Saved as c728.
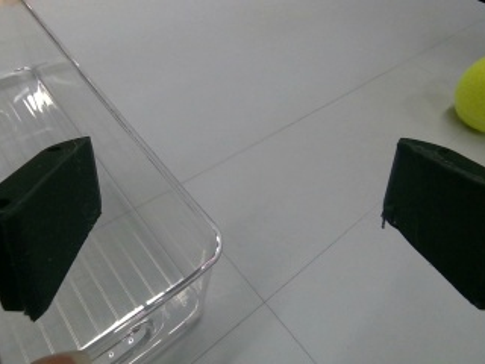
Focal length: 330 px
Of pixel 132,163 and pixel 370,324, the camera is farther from pixel 132,163.
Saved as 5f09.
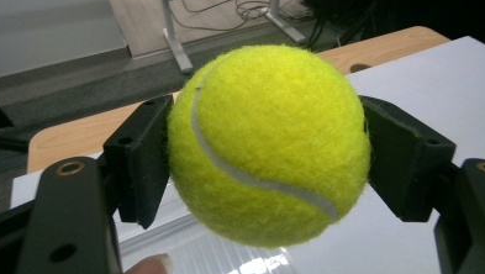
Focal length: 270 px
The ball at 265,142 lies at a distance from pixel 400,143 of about 0.043 m.
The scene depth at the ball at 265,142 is 0.077 m.
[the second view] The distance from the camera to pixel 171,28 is 1.699 m.
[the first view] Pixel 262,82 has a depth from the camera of 0.303 m.
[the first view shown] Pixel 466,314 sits 0.196 m from the camera.
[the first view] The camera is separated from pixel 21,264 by 0.062 m.
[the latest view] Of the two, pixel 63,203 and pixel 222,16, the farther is pixel 222,16.
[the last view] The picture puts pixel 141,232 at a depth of 0.270 m.
